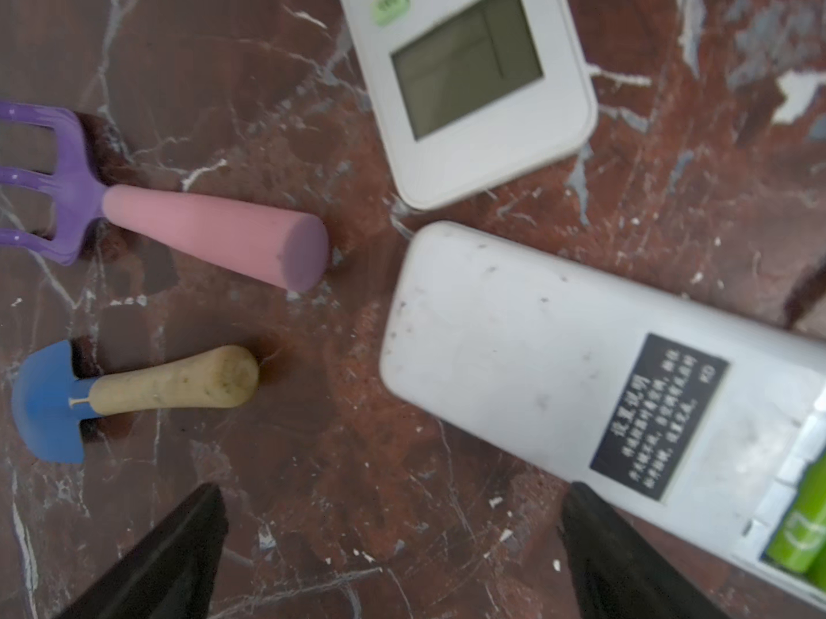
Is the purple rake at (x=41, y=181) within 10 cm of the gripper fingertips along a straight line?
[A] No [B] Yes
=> [A] No
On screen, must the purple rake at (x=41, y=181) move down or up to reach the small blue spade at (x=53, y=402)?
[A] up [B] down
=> [B] down
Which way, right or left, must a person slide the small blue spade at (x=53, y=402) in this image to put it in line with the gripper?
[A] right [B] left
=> [A] right
